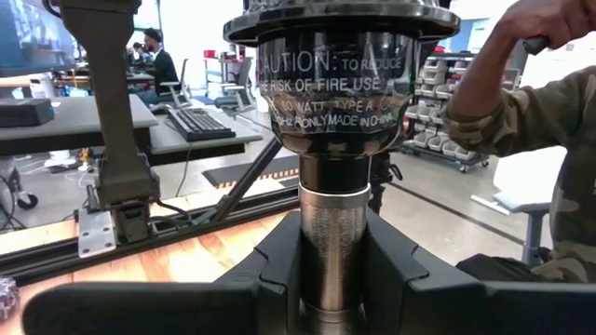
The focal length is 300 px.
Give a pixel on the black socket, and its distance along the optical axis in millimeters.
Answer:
[335, 84], 68 millimeters

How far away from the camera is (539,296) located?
35 mm

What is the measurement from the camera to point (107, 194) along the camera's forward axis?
44.3cm

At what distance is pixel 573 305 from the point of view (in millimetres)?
35

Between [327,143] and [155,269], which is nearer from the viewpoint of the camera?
[327,143]

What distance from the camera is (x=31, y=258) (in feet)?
1.605

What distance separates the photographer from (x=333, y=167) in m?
0.077

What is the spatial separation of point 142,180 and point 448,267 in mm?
492

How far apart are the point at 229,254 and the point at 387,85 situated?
1.737 ft

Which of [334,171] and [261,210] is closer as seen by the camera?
[334,171]

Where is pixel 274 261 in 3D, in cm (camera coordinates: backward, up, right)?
(-6.6, -2.0, -0.6)

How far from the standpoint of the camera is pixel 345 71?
6.7 cm

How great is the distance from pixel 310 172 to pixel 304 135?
11 millimetres

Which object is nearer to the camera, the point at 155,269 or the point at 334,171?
the point at 334,171

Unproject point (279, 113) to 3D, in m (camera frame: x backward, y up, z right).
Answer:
(-0.075, 0.014, -0.005)

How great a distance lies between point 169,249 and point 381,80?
57.5cm

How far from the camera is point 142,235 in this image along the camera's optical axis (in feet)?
1.749

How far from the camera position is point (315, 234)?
0.268 ft
